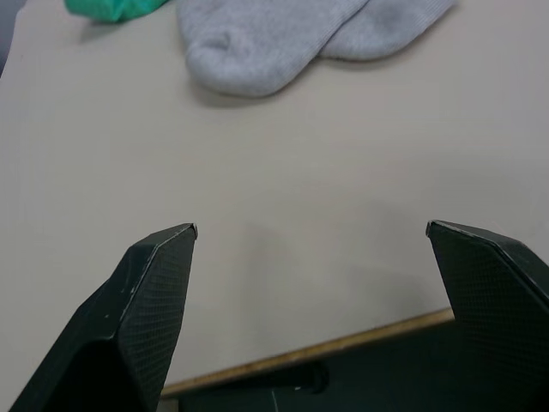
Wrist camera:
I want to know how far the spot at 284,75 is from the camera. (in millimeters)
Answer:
About 177 mm.
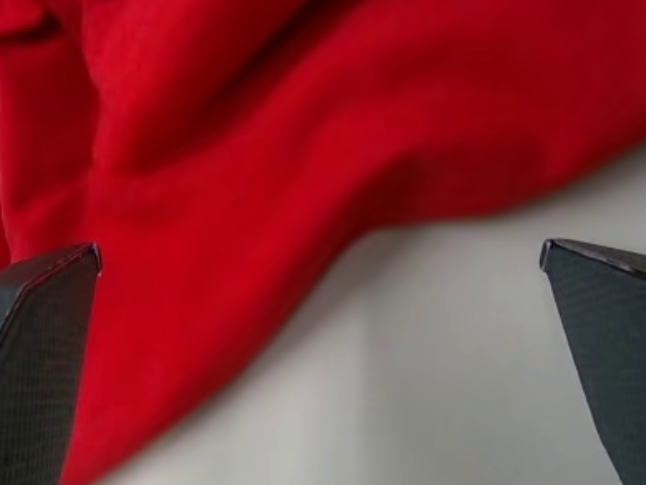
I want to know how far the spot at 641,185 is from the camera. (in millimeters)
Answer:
About 94 mm.
